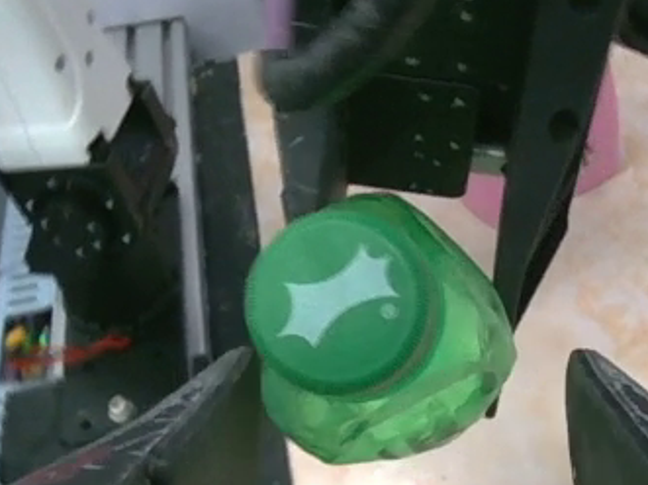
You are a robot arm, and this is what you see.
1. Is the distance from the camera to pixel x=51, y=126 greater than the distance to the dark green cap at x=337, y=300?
yes
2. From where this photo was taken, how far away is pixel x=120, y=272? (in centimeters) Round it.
48 cm
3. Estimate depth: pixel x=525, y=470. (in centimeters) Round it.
44 cm
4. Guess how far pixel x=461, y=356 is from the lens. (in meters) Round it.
0.15 m
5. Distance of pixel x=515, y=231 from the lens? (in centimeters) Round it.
22 cm
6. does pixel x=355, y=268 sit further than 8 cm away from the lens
yes
